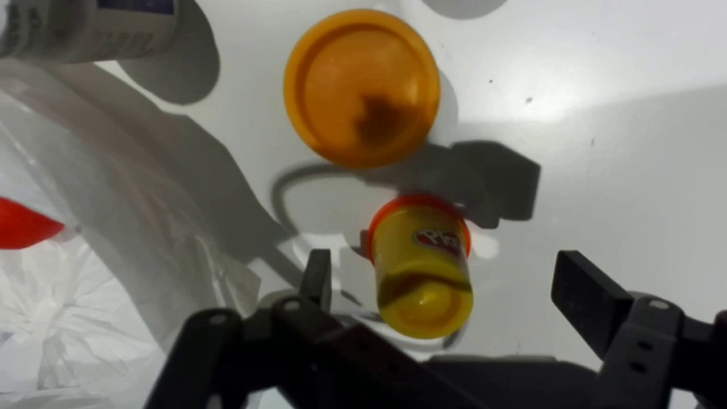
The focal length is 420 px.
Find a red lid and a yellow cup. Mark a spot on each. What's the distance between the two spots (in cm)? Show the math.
Red lid: at (419, 203), depth ≈ 20.3 cm
Yellow cup: at (423, 272), depth ≈ 16.2 cm
Gap across the image ≈ 2.8 cm
Depth gap = 20.3 − 16.2 = 4.1 cm
Straight-line distance = √(gap across the image² + depth gap²) = √(2.8² + 4.1²) = 5.0 cm
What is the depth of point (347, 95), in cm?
14.0
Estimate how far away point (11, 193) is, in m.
0.14
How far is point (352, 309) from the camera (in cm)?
24.0
